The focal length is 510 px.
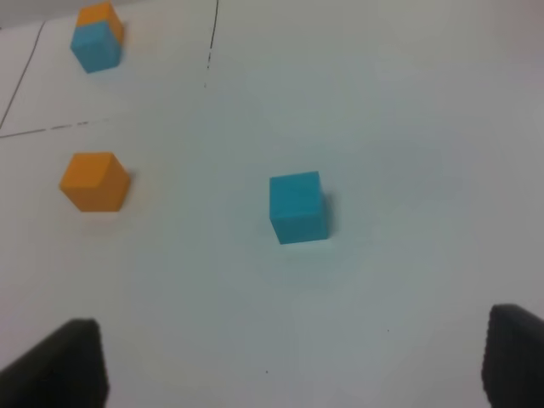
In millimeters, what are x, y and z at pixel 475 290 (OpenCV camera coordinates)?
(145, 59, 365)

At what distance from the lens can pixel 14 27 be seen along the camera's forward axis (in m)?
0.716

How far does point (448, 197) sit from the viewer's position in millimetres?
417

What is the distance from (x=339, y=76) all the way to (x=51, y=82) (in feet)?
1.128

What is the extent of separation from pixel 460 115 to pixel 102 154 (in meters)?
0.326

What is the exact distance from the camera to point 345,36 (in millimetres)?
575

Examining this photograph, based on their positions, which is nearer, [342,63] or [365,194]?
[365,194]

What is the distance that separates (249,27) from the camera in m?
0.620

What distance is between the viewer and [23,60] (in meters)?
0.658

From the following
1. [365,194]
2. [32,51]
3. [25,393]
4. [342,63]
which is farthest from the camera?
[32,51]

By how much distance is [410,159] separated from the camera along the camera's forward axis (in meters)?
0.448

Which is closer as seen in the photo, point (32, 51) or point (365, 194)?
point (365, 194)

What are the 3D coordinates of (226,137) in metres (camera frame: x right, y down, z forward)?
(-0.043, -0.070, 0.508)

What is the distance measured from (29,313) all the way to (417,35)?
46.3 centimetres

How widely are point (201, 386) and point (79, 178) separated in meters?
0.214

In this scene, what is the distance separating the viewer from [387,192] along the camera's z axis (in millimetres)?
431

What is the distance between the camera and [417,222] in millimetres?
408

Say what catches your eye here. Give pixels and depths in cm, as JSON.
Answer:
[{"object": "cyan cube", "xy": [297, 208], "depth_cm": 38.6}]
